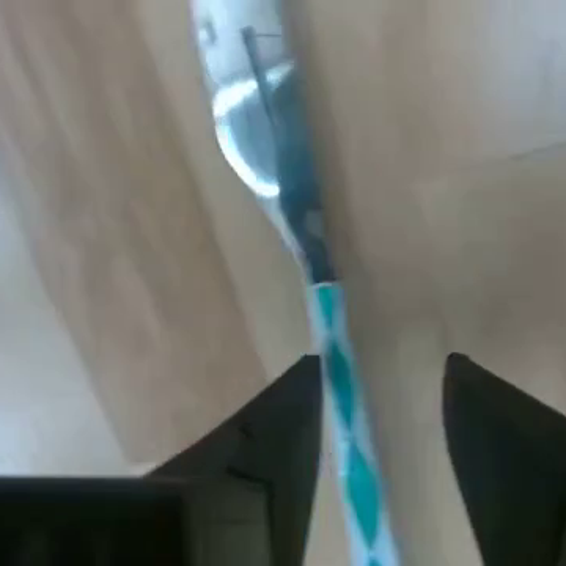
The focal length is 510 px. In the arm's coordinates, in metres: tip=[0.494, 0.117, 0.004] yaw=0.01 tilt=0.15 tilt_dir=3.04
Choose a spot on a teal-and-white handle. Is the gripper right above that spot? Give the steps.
Teal-and-white handle: pixel (335, 354)
Spot straight below the gripper: (385, 353)
Gap right in the picture ≈ -0.011 m
Gap up in the picture ≈ 0.000 m
Picture right, in the arm's axes = (cos(yaw), sin(yaw)) = (cos(0.01), sin(0.01)) = (1.000, 0.010)
Picture up, in the arm's axes = (-sin(yaw), cos(yaw)) = (-0.010, 1.000)
Move = gap right × picture right + gap up × picture up = -0.011 × (1.000, 0.010) + 0.000 × (-0.010, 1.000) = (-0.011, 0.000) m
New position = tip + move = (0.494, 0.117) + (-0.011, 0.000) = (0.483, 0.117) m
Length of the move = √((-0.011)² + 0.000²) = 0.011 m
Lined up (within 0.02 m)? 0.011 < 0.02, so yes
